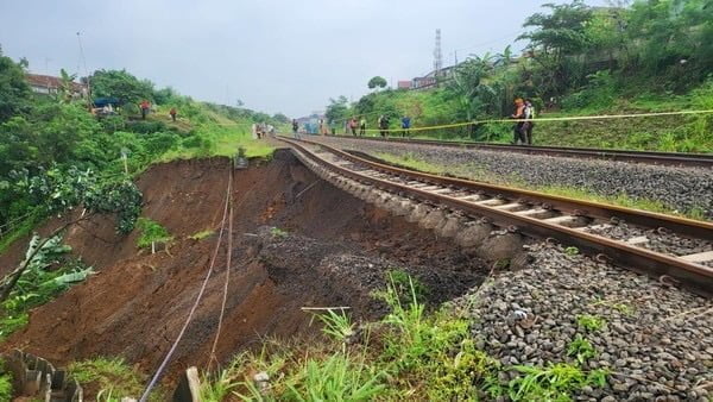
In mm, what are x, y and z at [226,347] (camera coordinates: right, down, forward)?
(-1629, 1838, 6059)

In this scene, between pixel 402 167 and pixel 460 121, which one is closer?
pixel 402 167

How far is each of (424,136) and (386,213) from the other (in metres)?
18.9

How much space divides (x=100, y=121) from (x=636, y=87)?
3211 centimetres

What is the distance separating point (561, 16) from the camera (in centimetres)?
2339

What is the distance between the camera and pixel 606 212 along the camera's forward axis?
5676 millimetres

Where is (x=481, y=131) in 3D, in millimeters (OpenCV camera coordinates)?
(5640, -3127, 21766)

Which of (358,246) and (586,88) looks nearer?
(358,246)

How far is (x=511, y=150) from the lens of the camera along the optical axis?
14.2m

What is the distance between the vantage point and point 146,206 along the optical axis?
1888 cm

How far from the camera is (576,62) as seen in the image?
72.1ft

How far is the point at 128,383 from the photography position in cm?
673

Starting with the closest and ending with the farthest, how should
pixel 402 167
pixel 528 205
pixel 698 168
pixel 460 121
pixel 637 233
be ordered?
pixel 637 233, pixel 528 205, pixel 698 168, pixel 402 167, pixel 460 121

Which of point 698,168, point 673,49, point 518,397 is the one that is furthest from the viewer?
point 673,49

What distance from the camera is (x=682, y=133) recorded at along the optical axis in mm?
13086

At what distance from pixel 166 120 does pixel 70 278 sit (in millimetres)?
27327

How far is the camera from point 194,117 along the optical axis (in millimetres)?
46562

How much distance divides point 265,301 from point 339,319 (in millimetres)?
2500

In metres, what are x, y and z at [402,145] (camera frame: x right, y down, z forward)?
(1.82, -2.20, 19.30)

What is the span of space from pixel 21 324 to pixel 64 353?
4624 millimetres

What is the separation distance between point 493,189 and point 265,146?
15478 mm

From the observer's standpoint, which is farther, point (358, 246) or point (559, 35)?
point (559, 35)

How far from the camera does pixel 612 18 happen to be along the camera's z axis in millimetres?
22047
